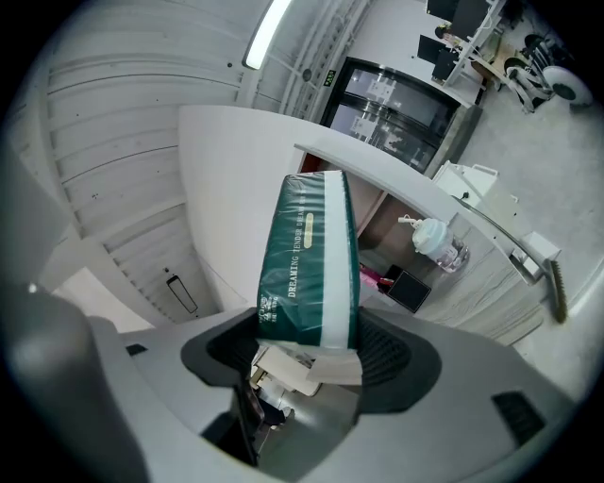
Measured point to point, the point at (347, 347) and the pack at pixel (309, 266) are 2 in apart.
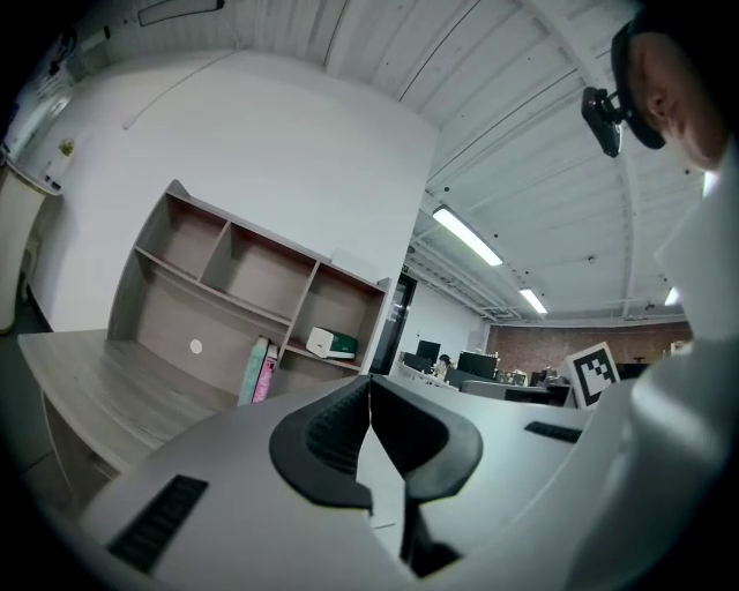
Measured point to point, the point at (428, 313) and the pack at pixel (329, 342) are 152 in apart.
